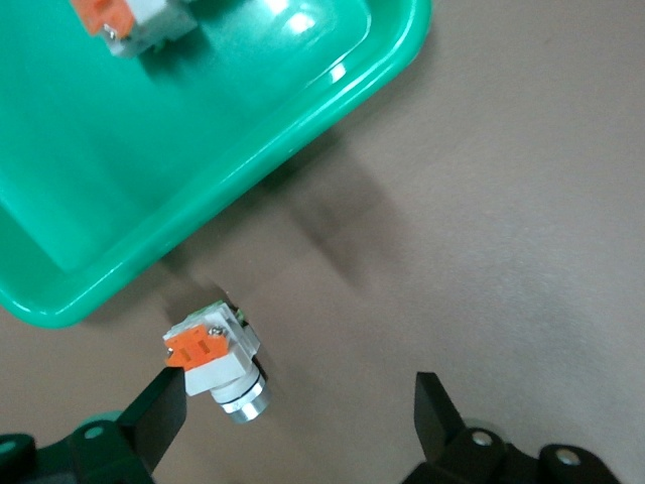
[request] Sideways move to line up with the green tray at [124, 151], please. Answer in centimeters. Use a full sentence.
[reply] The lateral offset of the green tray at [124, 151] from the gripper fingertips is 9.1cm to the left.
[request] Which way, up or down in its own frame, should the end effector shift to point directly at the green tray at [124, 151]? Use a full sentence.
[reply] In gripper coordinates, pointing straight at the green tray at [124, 151] requires the gripper to move up.
